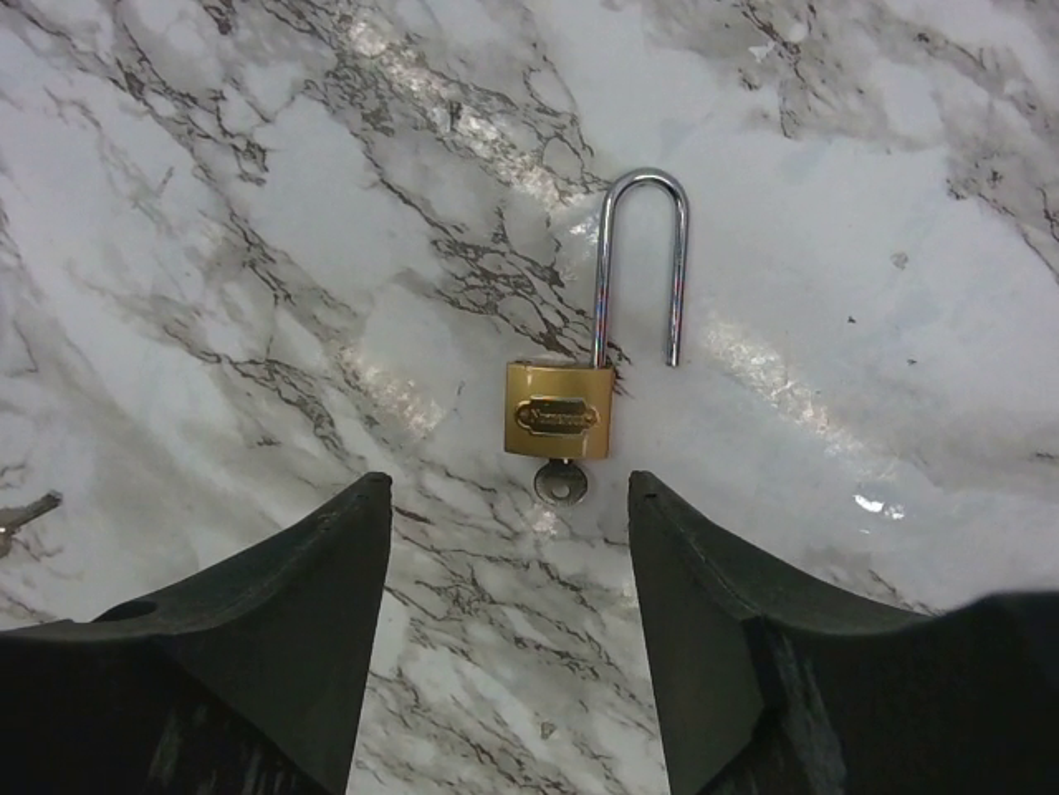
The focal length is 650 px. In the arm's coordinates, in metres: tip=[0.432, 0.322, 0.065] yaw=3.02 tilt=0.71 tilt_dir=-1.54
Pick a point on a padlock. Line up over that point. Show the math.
Padlock: pixel (556, 409)
Going straight down, the gripper lands at: (528, 450)
Error right in the picture ≈ 0.009 m
Error up in the picture ≈ 0.011 m
Picture right, in the arm's axes = (cos(yaw), sin(yaw)) = (cos(3.02), sin(3.02)) = (-0.993, 0.121)
Picture up, in the arm's axes = (-sin(yaw), cos(yaw)) = (-0.121, -0.993)
Move = error right × picture right + error up × picture up = 0.009 × (-0.993, 0.121) + 0.011 × (-0.121, -0.993) = (-0.010, -0.010) m
Goal = tip + move = (0.432, 0.322) + (-0.010, -0.010) = (0.422, 0.312) m
Distance to move = √((-0.010)² + (-0.010)²) = 0.014 m
Lined up before the move (within 0.02 m)? 0.014 < 0.02, so yes
